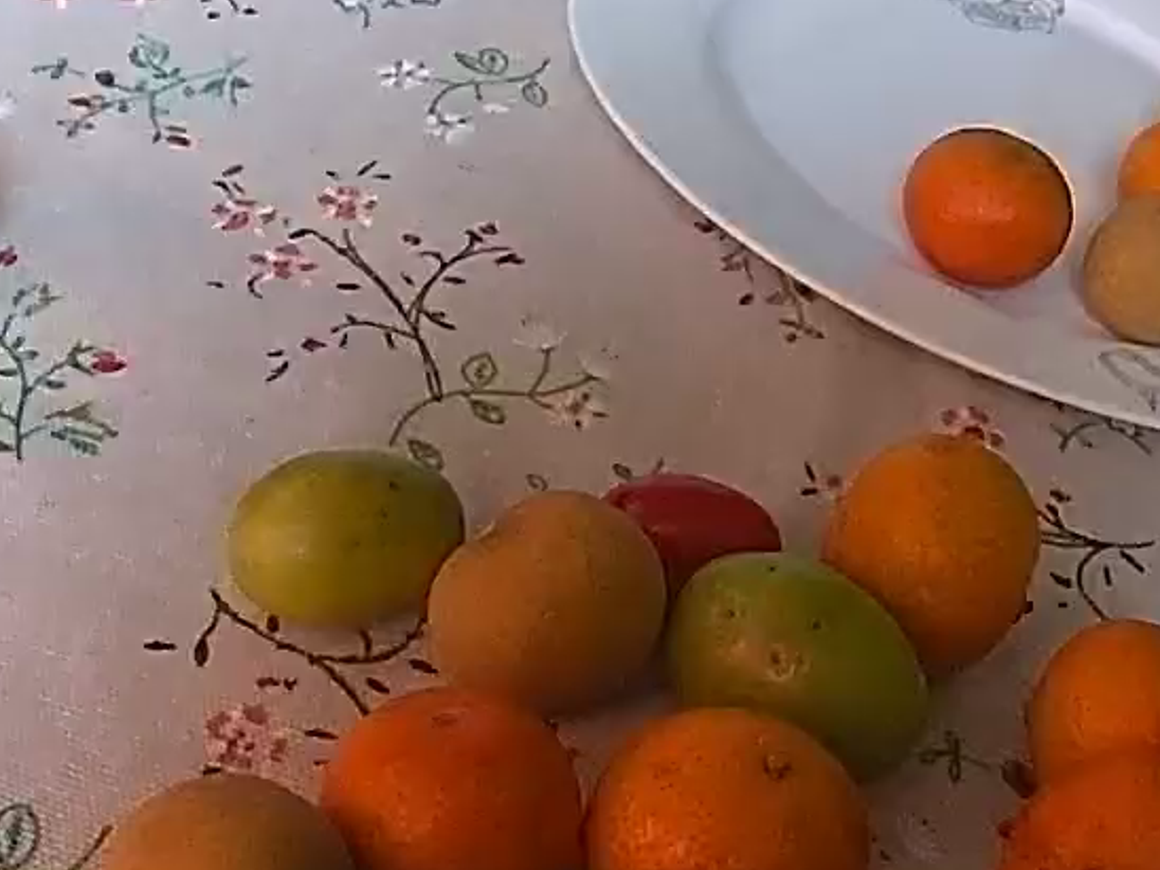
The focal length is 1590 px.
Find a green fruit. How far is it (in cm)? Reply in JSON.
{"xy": [767, 631], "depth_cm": 19.1}
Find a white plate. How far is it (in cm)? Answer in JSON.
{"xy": [777, 39], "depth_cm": 31.9}
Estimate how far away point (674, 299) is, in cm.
26.7
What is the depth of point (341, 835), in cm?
17.4
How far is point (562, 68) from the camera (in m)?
0.312
